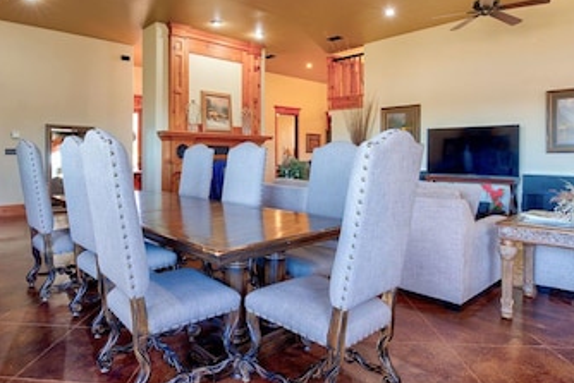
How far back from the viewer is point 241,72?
7449 millimetres

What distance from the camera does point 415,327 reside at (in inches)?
105

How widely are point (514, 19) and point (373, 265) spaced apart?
480 centimetres

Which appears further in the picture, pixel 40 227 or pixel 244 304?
pixel 40 227

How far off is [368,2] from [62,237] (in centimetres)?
495

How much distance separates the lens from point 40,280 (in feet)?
10.5

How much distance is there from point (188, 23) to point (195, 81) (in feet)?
3.14

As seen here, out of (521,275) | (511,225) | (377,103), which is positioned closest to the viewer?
(511,225)

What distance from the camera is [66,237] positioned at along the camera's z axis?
9.41ft

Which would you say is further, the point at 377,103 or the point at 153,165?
the point at 377,103

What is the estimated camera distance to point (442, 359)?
2.27m

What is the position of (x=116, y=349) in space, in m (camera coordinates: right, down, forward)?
(-0.90, 0.80, 2.04)

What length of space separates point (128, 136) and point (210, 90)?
6.68 ft

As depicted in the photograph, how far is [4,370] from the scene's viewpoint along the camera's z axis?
1.90 m

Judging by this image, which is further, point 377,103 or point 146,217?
point 377,103

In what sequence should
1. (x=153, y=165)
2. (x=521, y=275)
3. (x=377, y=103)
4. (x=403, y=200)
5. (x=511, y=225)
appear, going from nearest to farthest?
(x=403, y=200), (x=511, y=225), (x=521, y=275), (x=153, y=165), (x=377, y=103)

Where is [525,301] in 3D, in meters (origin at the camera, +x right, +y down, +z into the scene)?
(1.70, 0.78, 3.23)

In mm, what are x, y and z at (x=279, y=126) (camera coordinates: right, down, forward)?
(-310, -1829, 10902)

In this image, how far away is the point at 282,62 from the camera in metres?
9.14

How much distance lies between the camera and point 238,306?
1896mm

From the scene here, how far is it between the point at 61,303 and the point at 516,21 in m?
5.68

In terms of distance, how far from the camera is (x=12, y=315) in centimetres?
250

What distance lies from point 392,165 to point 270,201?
7.76 feet
